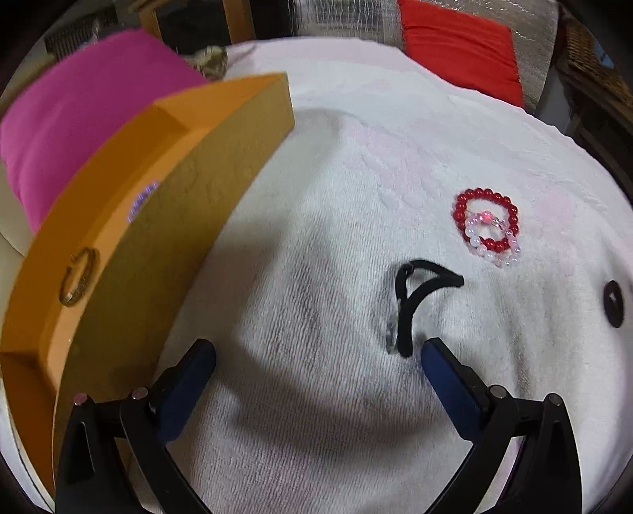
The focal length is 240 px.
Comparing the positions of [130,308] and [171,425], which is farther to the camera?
[130,308]

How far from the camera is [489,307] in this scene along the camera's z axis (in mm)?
114

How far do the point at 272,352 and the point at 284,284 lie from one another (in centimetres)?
3.7

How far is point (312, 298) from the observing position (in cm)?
12.4

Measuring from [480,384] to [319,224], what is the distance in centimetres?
12.2

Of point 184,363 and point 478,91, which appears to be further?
point 478,91

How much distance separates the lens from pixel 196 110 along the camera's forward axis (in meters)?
0.22

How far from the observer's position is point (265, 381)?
0.345 feet

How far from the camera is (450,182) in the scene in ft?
0.55

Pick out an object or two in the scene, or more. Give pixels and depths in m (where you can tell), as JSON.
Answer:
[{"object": "black hair tie", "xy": [415, 301]}, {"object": "orange box", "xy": [166, 206], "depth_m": 0.103}, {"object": "white towel", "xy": [317, 237], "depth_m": 0.144}]

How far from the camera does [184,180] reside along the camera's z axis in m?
0.11

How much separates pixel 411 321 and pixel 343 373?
4.1 cm

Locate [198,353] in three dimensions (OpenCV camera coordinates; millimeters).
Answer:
(-51, 35, 92)

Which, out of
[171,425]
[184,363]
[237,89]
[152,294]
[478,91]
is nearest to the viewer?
[171,425]

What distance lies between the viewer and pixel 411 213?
153 millimetres

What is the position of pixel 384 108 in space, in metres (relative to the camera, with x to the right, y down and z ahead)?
(0.087, -0.209, 0.252)

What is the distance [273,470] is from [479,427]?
9.0 cm

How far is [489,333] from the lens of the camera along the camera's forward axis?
0.11m
